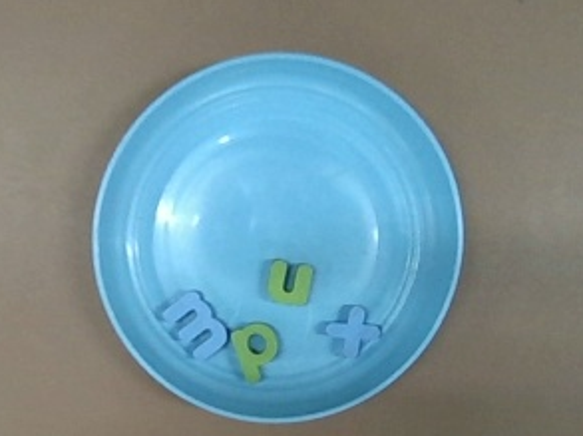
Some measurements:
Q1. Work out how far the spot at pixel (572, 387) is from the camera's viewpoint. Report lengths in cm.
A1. about 47.0 centimeters

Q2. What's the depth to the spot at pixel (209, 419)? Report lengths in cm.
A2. about 44.5 centimeters

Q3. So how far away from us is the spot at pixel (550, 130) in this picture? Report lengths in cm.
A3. about 46.8 centimeters

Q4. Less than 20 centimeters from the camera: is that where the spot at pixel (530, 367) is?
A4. no

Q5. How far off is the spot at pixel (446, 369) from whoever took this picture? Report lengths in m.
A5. about 0.462 meters

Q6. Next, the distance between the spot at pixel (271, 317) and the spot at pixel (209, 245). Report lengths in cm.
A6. about 5.4 centimeters

